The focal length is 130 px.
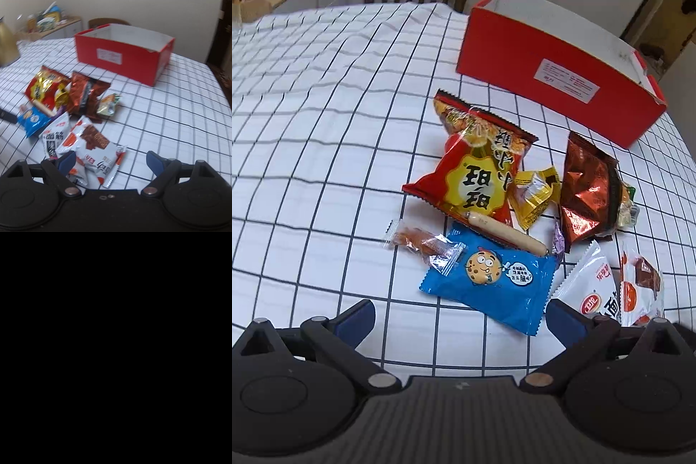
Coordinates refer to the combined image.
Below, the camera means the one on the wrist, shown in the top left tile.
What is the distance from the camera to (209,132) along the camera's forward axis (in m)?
0.26

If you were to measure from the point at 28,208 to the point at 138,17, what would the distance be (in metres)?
1.32

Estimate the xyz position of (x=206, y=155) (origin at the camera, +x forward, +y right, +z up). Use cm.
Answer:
(22.1, 19.0, -8.0)

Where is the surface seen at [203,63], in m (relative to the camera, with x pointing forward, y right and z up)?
(1.056, 0.892, 0.546)

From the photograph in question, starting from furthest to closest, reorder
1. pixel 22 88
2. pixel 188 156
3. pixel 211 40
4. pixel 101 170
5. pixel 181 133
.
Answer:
pixel 211 40 > pixel 22 88 > pixel 181 133 > pixel 188 156 > pixel 101 170

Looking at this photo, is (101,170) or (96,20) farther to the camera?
(96,20)

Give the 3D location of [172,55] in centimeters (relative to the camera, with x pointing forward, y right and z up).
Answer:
(52.0, 25.7, 27.9)

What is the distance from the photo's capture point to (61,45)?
57.5 cm

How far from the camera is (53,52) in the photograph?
497mm

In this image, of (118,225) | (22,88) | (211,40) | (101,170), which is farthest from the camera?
(211,40)

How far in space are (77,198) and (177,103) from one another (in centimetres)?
32.5

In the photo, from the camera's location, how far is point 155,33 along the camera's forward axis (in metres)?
0.41

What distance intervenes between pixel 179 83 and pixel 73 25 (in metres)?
1.12

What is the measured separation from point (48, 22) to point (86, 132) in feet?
3.48

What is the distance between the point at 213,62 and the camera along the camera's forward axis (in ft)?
7.16

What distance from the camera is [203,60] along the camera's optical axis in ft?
3.41

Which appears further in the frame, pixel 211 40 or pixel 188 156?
pixel 211 40

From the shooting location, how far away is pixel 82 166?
18.9cm

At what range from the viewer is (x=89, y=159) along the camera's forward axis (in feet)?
0.59

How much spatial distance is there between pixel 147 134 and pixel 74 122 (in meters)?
0.15

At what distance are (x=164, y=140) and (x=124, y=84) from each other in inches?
7.31

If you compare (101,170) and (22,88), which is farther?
(22,88)

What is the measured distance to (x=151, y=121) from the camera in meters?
0.28
